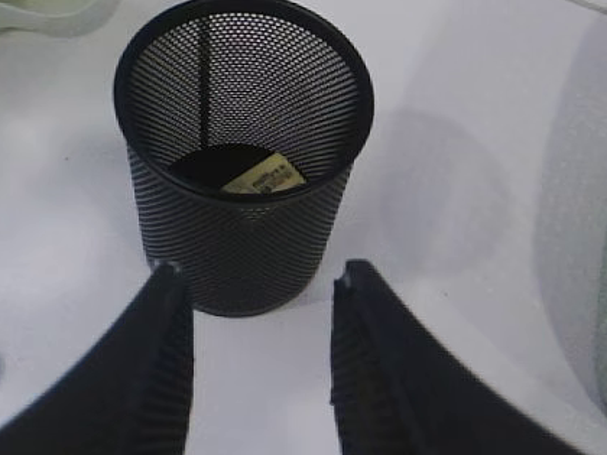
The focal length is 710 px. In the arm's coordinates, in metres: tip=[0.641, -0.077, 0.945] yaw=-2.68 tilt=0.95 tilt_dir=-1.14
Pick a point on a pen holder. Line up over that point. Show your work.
Pen holder: at (243, 155)
Spot straight below the gripper: (237, 426)
Gap right in the picture ≈ 0.002 m
Gap up in the picture ≈ 0.115 m
Picture right, in the arm's axes = (cos(yaw), sin(yaw)) = (cos(-2.68), sin(-2.68)) = (-0.895, -0.445)
Picture up, in the arm's axes = (-sin(yaw), cos(yaw)) = (0.445, -0.895)
Move = gap right × picture right + gap up × picture up = 0.002 × (-0.895, -0.445) + 0.115 × (0.445, -0.895) = (0.049, -0.104) m
New position = tip + move = (0.641, -0.077) + (0.049, -0.104) = (0.690, -0.181) m
Length of the move = √(0.049² + (-0.104)²) = 0.115 m
Lined up before moving (within 0.02 m)? 0.115 ≥ 0.02, so no
